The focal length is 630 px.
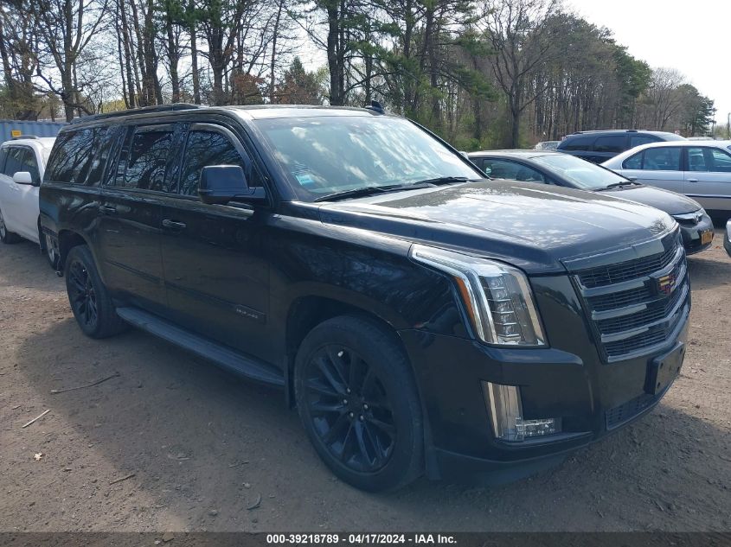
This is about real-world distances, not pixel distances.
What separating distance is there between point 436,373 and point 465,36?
32267mm

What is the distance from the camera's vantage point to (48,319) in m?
6.72

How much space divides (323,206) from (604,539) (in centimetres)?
214

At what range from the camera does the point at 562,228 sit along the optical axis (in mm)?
2986

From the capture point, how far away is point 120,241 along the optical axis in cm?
511

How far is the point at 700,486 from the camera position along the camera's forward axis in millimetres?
3236

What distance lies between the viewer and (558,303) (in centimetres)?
266

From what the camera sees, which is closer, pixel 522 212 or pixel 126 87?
pixel 522 212

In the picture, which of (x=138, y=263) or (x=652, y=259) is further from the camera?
(x=138, y=263)

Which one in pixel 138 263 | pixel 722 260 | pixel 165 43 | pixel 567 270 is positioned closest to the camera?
pixel 567 270

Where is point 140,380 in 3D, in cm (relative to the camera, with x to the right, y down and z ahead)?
(-176, 84, 492)

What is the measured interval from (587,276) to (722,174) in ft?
30.8

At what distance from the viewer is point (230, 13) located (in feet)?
85.7

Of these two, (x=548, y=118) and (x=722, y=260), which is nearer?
(x=722, y=260)

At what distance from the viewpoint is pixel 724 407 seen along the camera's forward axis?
4.09m

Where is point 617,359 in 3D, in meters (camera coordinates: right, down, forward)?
(1.11, 0.38, 2.79)

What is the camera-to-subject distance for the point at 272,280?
358cm

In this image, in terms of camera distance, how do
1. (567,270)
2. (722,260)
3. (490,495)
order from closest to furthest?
(567,270) < (490,495) < (722,260)

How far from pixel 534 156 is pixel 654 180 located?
3.82 m

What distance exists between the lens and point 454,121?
37.1 m

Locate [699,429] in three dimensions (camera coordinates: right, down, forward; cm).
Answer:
(202, 94, 381)

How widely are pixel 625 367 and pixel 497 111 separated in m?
43.0

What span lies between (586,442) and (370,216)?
1.48m
